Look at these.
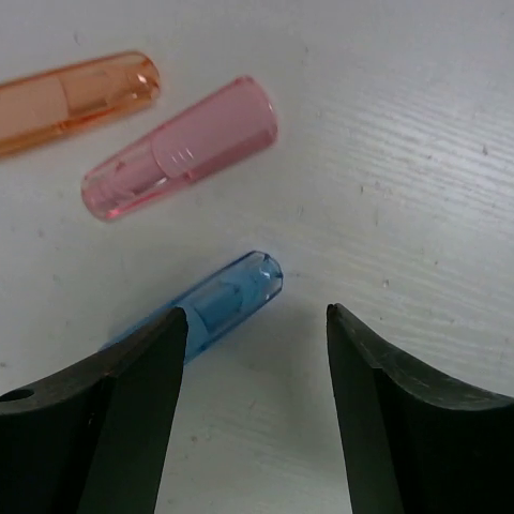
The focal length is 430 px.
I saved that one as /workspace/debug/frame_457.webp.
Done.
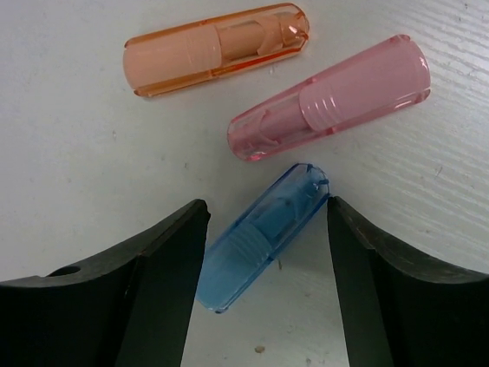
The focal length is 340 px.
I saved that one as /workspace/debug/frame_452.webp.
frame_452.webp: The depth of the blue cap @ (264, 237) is 149 mm.
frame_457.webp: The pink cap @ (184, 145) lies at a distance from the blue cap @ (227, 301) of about 63 mm.
